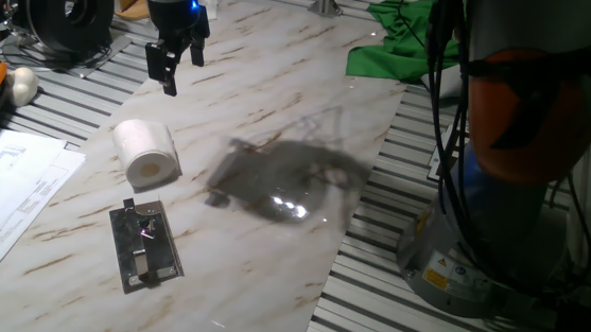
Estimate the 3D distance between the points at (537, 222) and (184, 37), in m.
0.579
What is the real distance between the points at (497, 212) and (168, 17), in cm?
54.1
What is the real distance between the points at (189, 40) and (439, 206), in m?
0.468
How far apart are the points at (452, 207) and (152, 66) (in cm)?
49.2
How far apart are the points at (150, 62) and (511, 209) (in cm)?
56.2
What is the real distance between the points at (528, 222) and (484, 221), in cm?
5.9
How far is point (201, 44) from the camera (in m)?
0.833
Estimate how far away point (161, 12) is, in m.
0.717
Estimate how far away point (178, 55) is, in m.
0.772
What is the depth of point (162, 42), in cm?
74.3
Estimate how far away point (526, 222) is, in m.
0.662
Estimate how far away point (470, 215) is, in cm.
67.3
